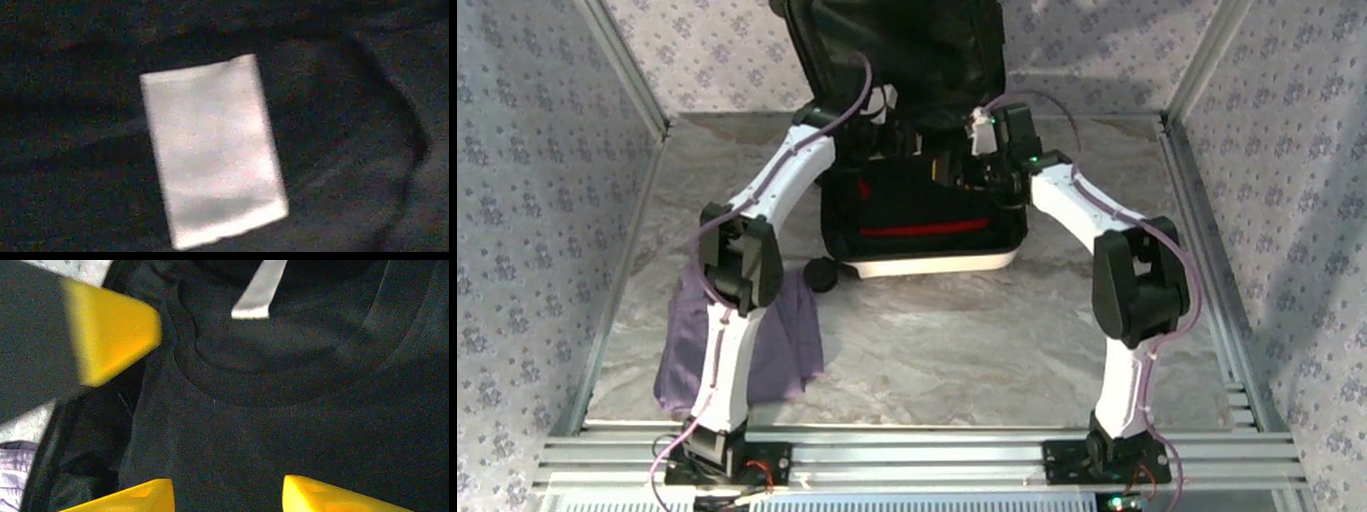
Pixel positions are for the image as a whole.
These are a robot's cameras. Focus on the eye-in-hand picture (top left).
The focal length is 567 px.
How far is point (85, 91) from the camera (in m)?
0.17
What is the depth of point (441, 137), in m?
0.19
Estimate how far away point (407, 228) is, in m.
0.18
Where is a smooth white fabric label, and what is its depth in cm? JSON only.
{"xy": [213, 149], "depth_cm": 15.0}
